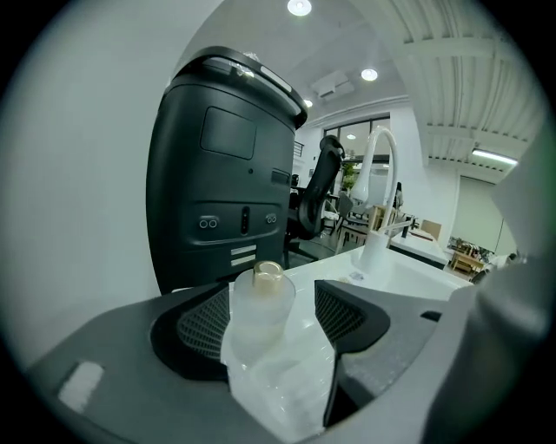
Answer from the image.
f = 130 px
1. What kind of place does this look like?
An indoor office or workshop
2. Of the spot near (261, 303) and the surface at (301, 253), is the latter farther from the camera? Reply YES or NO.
YES
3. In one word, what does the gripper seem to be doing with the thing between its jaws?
Grasping
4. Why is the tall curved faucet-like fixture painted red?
It isn't red; it's white.
